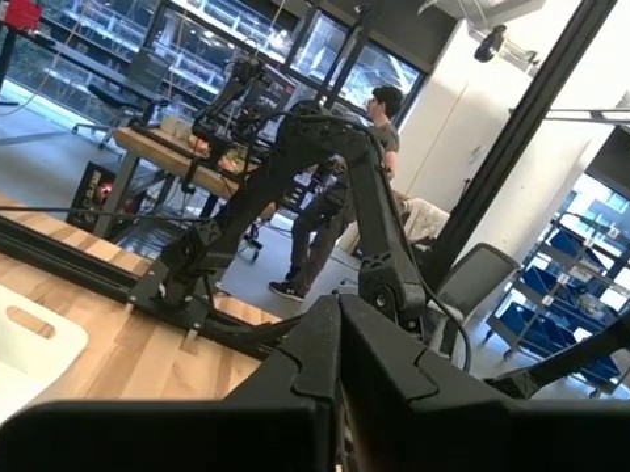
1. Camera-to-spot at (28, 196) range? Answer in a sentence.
The z-distance from the camera to the spot at (28, 196) is 2.72 m.
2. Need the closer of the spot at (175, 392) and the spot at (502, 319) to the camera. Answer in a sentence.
Depth-wise, of the spot at (175, 392) and the spot at (502, 319), the nearer is the spot at (175, 392).
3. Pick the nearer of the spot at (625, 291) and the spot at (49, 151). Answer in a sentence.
From the camera's viewpoint, the closer of the spot at (625, 291) and the spot at (49, 151) is the spot at (49, 151).
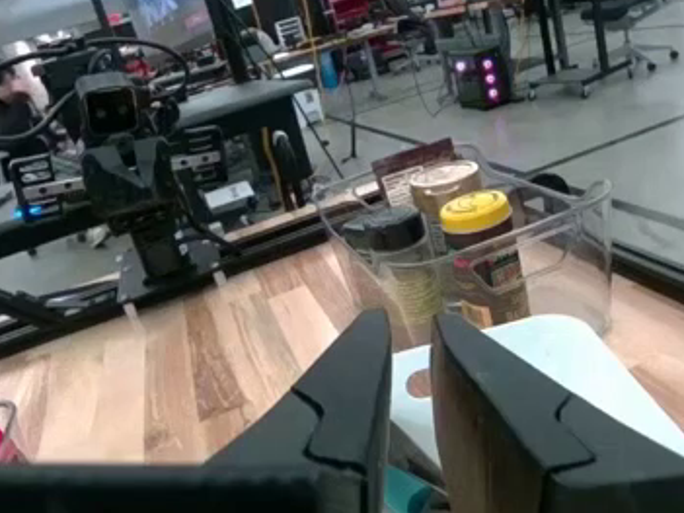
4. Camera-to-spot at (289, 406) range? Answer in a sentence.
The z-distance from the camera to the spot at (289, 406) is 0.07 m.
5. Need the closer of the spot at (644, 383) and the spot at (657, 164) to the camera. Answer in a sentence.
Depth-wise, of the spot at (644, 383) and the spot at (657, 164), the nearer is the spot at (644, 383).
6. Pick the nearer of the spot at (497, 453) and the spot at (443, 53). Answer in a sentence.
From the camera's viewpoint, the closer of the spot at (497, 453) and the spot at (443, 53) is the spot at (497, 453).
